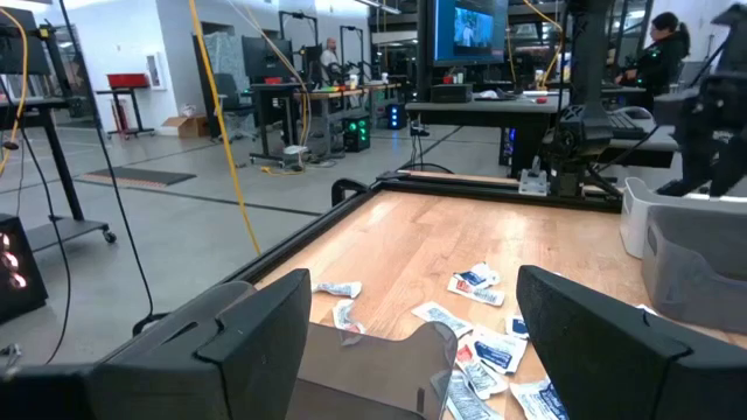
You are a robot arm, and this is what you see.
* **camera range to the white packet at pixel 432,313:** 39.7 cm.
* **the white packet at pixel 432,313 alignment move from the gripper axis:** 4.7 cm right / 17.8 cm down.
